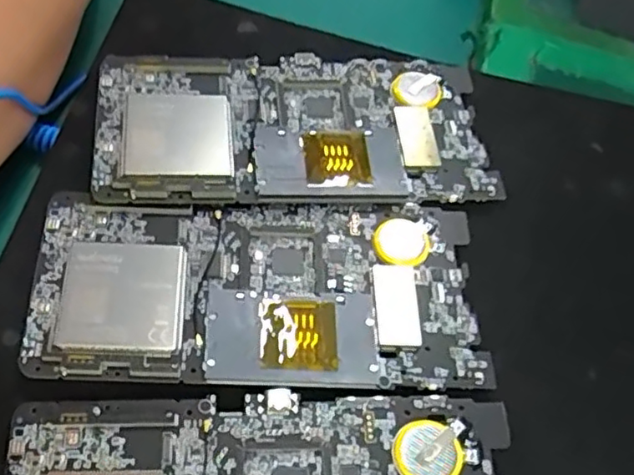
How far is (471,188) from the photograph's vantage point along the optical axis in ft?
0.820

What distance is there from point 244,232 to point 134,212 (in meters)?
0.042

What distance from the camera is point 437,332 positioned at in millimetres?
220

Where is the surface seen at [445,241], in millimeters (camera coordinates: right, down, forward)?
(46, 2, 237)

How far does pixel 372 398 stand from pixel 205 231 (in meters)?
0.084

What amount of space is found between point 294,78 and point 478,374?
138 mm

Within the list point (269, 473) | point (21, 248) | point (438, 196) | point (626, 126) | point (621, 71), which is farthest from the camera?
point (621, 71)

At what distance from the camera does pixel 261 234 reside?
0.229 m

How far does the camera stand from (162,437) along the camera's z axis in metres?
0.191

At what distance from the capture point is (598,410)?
8.41 inches

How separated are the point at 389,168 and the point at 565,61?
12.8 centimetres

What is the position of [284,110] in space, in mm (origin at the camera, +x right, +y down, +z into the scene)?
(-14, -51, 254)

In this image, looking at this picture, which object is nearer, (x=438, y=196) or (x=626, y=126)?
(x=438, y=196)

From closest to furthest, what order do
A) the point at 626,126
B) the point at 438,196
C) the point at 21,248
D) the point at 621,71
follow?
the point at 21,248 < the point at 438,196 < the point at 626,126 < the point at 621,71

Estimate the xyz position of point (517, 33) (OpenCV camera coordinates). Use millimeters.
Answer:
(94, -98, 320)

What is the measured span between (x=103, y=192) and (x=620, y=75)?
0.805 ft

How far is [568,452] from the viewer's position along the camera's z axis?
21.2 centimetres

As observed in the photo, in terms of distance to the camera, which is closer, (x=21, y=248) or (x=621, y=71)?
(x=21, y=248)

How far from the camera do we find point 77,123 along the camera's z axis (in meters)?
0.239

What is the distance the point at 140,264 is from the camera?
21.4 centimetres

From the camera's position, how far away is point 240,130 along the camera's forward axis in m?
0.245

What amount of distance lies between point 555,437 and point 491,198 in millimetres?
89

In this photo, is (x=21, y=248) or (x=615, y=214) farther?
(x=615, y=214)
